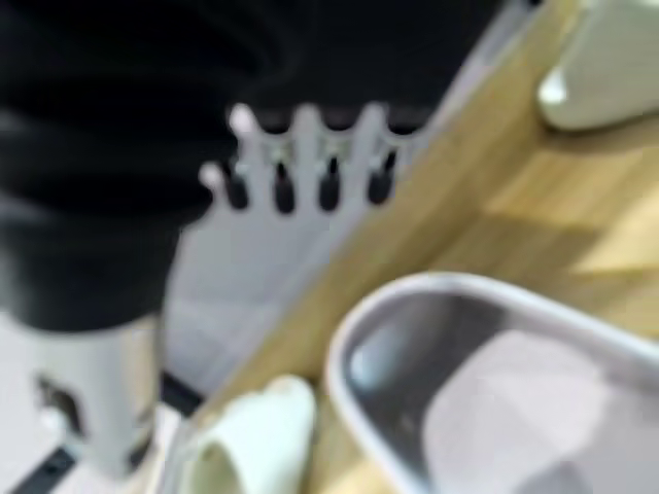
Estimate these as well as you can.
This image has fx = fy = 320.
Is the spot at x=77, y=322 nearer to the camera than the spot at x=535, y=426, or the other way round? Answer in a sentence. Comparing how far the spot at x=535, y=426 and the spot at x=77, y=322 are from the camera, the nearer is the spot at x=77, y=322.
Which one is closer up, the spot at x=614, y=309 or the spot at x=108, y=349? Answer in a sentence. In this photo, of the spot at x=614, y=309 and the spot at x=108, y=349, the one closer to the camera is the spot at x=108, y=349.
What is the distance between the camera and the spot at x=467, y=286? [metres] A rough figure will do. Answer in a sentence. The image puts the spot at x=467, y=286 at a depth of 0.17 metres.
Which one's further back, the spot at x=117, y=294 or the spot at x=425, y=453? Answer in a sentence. Of the pair the spot at x=117, y=294 and the spot at x=425, y=453, the one farther out is the spot at x=425, y=453.
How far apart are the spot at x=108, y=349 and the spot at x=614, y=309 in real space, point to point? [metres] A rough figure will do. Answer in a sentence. The distance of the spot at x=108, y=349 from the spot at x=614, y=309 is about 0.23 metres.
